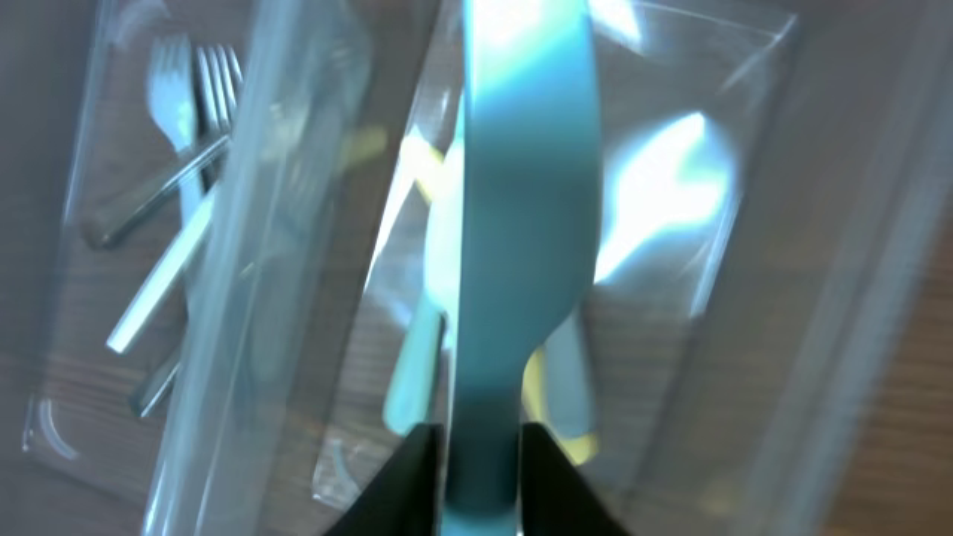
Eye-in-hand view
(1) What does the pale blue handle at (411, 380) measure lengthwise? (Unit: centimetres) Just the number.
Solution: 7.1
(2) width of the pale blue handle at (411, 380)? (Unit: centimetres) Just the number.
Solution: 2.0
